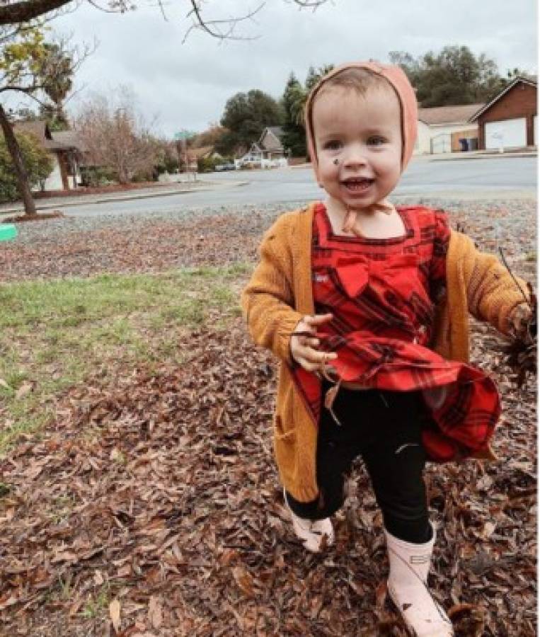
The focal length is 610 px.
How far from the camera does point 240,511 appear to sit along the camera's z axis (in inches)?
96.7

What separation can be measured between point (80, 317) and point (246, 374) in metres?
2.03

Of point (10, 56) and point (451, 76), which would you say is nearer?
point (10, 56)

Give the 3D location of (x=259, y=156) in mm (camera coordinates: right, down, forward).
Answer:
(-1176, -17993, 67188)

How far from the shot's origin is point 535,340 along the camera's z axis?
56.0 inches

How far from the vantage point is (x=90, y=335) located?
4.55 m

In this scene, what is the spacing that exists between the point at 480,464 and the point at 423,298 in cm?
124

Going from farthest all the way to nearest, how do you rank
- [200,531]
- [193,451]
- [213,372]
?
[213,372]
[193,451]
[200,531]

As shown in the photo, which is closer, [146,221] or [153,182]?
[146,221]

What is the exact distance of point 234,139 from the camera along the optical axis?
7125 centimetres

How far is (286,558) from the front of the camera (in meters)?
2.18

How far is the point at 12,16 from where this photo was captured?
605cm

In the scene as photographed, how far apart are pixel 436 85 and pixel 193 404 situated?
2754 inches

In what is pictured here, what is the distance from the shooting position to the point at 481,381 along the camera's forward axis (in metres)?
1.60

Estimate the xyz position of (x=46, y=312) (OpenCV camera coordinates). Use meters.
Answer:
(-1.92, -0.05, 5.21)

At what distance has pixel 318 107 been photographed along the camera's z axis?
5.02ft

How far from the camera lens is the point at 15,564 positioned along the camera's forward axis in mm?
2324

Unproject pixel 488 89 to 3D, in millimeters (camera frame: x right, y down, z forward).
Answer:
(23888, -25009, 66250)

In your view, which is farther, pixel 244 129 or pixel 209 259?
pixel 244 129

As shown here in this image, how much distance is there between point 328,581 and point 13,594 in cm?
113

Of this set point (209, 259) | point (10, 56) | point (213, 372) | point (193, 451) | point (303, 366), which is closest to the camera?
point (303, 366)

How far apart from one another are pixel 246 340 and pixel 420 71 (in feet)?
231

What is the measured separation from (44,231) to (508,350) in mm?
13562
